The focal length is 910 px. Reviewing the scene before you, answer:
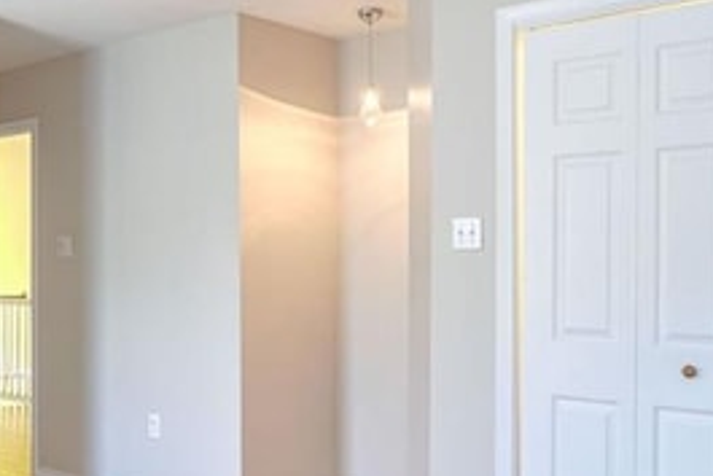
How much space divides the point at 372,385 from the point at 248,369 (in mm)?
740

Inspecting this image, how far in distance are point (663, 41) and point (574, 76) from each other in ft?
0.94

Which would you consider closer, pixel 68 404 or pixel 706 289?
pixel 706 289

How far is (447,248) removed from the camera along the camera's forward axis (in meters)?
3.35

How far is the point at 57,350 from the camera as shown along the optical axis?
16.5ft

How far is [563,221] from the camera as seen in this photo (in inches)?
123

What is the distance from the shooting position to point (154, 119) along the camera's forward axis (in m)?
4.62

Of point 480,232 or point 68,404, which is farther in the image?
point 68,404

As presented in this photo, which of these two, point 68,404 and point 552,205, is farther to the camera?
point 68,404

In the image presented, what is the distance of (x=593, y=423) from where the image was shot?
3.06 m

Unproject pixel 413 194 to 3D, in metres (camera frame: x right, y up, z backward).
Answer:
(0.21, 0.17, -3.64)

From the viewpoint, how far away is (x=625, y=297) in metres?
3.01

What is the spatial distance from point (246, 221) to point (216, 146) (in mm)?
397

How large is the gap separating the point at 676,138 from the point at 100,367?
320 cm

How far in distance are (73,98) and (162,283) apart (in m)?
1.26

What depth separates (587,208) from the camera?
3.09 m

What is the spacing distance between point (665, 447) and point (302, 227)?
7.31ft

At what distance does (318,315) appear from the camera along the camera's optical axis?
15.5ft

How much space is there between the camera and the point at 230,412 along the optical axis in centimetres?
429

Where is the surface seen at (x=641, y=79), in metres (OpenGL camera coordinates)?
(0.88, 0.50, -3.01)

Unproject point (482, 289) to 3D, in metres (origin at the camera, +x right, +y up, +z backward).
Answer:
(0.43, -0.18, -3.25)
